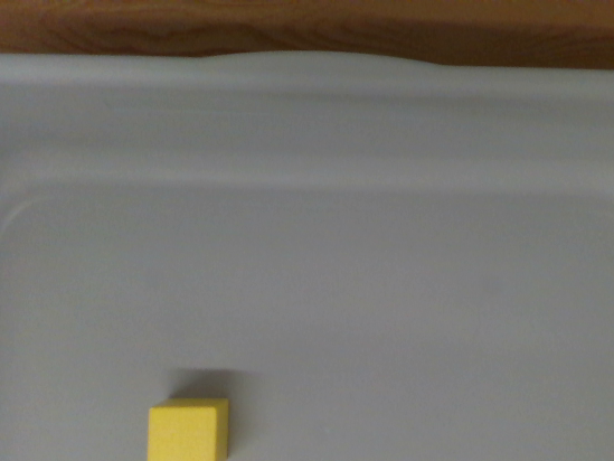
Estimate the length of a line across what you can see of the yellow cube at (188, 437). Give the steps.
Real size: about 5.3 cm
Edges: (148, 437), (227, 437)
Size in pixels = 227 - 148 = 79 px
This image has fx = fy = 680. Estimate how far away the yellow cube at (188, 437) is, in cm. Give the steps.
Depth = focal length * real size / size in pixels = 680 * 5.3 / 79 = 45.6 cm
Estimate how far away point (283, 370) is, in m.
0.49
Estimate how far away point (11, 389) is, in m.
0.48
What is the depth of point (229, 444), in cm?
48.6
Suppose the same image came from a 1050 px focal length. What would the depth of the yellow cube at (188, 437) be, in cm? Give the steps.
Depth = focal length * real size / size in pixels = 1050 * 5.3 / 79 = 70.4 cm
